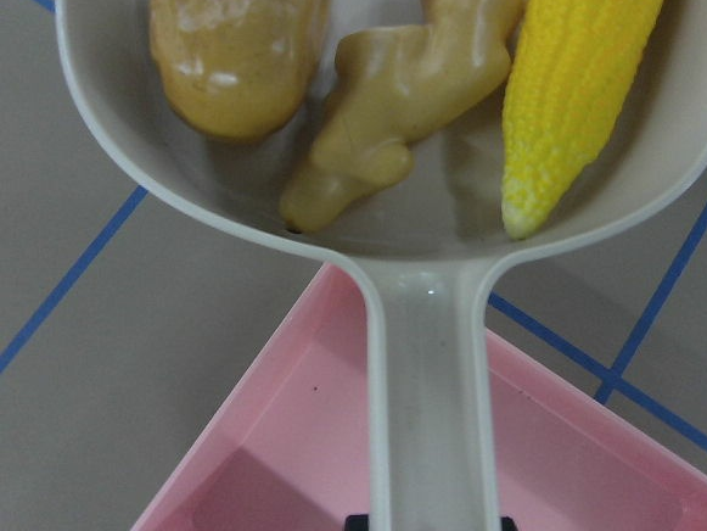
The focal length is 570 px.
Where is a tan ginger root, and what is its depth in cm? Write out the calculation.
Location: (409, 79)
Opposite edges: (346, 36), (443, 125)
Span in the image = sqrt((443 - 346)^2 + (125 - 36)^2) = 132 px
Physical span ≈ 4.3 cm
Distance = focal length * physical span / span in the image = 570 * 4.3 / 132 = 18.6 cm
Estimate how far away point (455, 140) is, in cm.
20.0
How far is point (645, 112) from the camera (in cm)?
19.4
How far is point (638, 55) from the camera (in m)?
0.178
